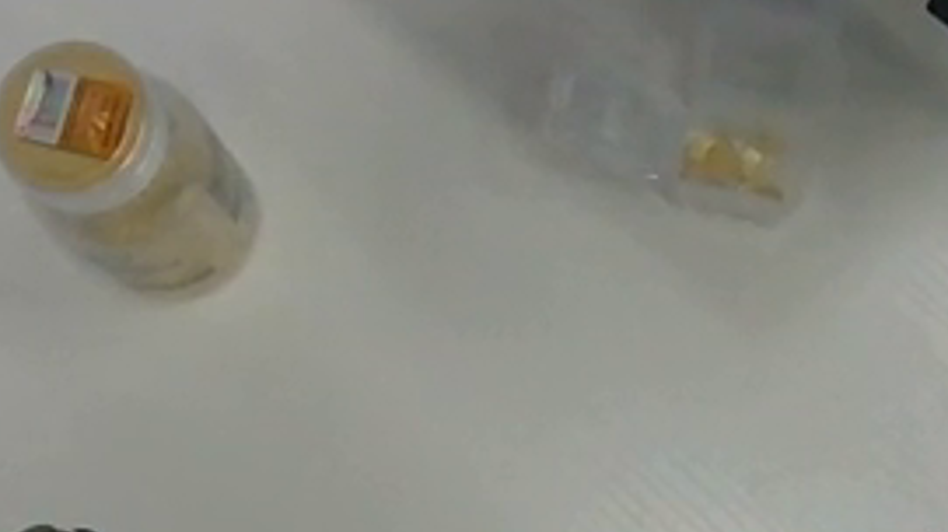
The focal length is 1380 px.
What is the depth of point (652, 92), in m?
0.422
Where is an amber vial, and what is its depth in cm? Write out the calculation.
Location: (124, 169)
Edges: (58, 237), (189, 105)
Size in pixels = sqrt((189 - 58)^2 + (237 - 105)^2) = 186 px
True size ≈ 4.7 cm
Distance = focal length * true size / size in pixels = 1380 * 4.7 / 186 = 34.9 cm
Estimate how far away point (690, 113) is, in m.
0.421
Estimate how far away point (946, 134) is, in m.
0.417
